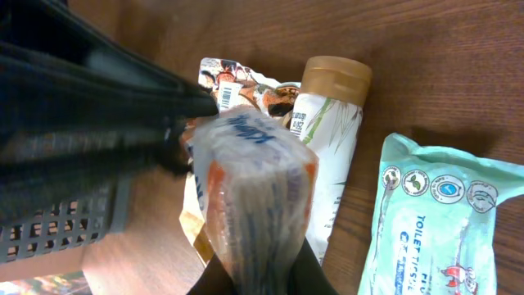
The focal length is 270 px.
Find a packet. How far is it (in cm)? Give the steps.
Pixel: (444, 187)
Opposite edges: (374, 213), (493, 233)
Size in pixels = √((493 - 374)² + (233 - 213)²) = 121 px
Real size ≈ 5.9 cm
Distance = focal length · real size / size in pixels = 270 · 5.9 / 121 = 13.2 cm
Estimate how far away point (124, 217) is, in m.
0.53
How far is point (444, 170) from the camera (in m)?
0.13
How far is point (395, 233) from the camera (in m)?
0.15
